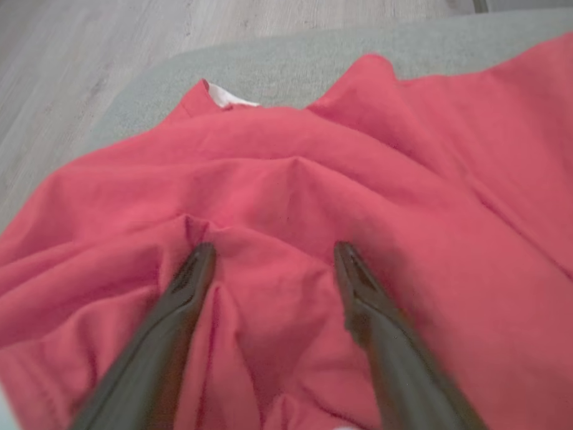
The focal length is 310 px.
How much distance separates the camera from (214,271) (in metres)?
0.097

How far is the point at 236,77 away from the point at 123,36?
931mm

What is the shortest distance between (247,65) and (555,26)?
192 mm

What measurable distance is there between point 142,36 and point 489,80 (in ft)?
3.284

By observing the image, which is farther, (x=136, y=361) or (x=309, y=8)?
(x=309, y=8)

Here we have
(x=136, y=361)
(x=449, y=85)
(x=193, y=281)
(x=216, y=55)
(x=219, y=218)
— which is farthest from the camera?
(x=216, y=55)

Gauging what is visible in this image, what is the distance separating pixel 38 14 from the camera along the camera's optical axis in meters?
1.054

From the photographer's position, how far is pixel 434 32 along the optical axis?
0.198 meters

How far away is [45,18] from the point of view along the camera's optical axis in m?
1.034

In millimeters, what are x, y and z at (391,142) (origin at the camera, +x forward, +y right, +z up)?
(129, 43, 30)

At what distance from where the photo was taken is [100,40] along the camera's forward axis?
0.908 m

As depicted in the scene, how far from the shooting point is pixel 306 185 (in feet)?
0.364

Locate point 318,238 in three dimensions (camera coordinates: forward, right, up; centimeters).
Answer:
(10.6, 1.1, -0.8)

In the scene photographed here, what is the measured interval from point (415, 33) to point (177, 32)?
0.856m

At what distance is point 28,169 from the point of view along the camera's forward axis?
28.85 inches

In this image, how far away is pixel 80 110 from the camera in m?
0.787

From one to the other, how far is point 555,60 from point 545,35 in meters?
0.066

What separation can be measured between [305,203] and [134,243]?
5.9 centimetres

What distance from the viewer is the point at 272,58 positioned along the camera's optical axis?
213mm

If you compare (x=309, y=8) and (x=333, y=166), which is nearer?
(x=333, y=166)

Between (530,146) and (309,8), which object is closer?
(530,146)

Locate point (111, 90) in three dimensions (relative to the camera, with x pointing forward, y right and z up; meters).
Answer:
(0.798, -0.467, 0.334)

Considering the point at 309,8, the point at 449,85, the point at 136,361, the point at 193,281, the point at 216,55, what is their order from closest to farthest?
the point at 136,361 < the point at 193,281 < the point at 449,85 < the point at 216,55 < the point at 309,8
